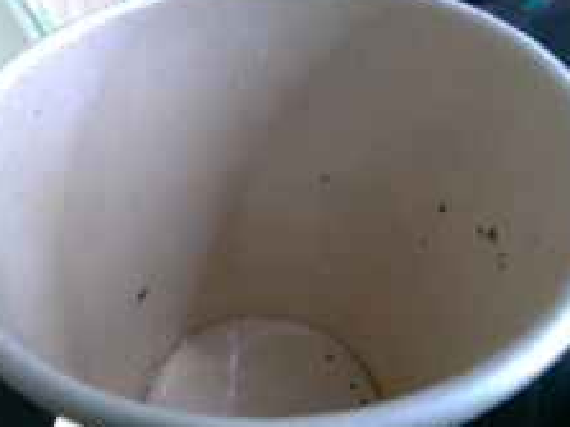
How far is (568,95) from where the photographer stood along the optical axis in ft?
0.240

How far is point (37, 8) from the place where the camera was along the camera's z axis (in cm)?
16.0

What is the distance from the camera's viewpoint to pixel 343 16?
3.66 inches

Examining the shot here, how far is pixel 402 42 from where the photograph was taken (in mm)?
91

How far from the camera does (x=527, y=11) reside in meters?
2.026

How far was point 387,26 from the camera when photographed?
91 mm

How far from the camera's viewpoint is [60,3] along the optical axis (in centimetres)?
36.2

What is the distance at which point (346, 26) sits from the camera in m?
0.094

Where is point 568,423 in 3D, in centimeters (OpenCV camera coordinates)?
(3.6, 2.7, 7.8)

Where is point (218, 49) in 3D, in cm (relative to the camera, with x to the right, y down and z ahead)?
(-1.2, -2.8, 9.5)

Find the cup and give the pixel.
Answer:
(269, 246)
